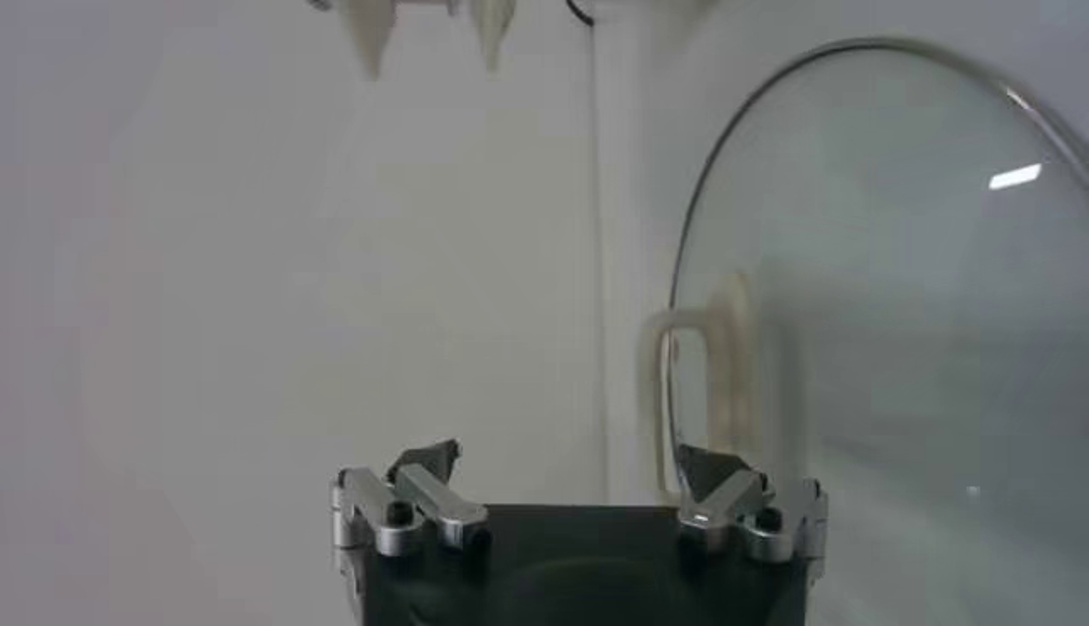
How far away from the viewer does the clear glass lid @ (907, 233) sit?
189 millimeters, roughly.

